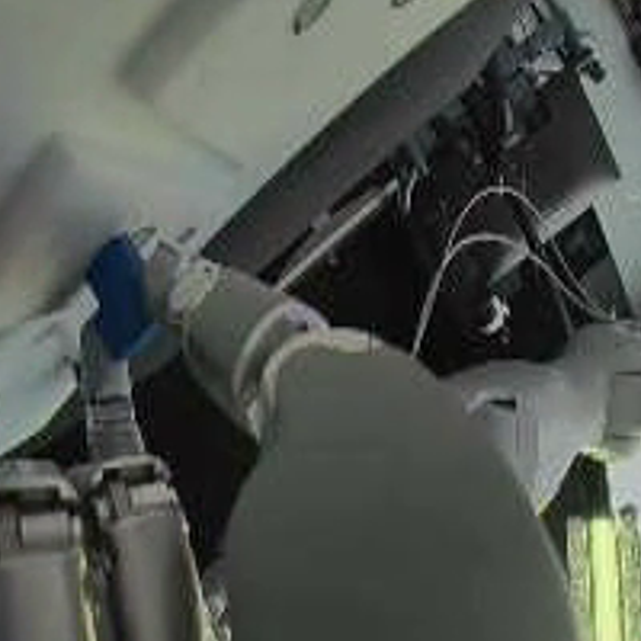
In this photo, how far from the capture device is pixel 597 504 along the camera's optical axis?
676mm

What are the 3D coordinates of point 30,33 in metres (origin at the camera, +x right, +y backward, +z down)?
(-0.042, -0.053, -0.039)

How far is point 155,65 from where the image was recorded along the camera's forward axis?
8.2 cm

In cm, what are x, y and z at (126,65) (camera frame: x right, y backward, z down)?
(-3.6, -7.7, -4.3)

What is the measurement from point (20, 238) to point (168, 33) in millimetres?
48

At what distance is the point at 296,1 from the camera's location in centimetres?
9.6

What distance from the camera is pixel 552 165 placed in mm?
1376

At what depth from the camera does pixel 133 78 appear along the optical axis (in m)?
0.082

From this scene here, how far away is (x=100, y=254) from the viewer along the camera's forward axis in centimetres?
12.1

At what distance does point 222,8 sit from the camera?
8.0cm

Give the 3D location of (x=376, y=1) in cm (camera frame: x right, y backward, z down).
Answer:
(2.0, -12.6, -8.0)

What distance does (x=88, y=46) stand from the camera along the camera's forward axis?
0.215ft

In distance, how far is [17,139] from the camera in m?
0.066
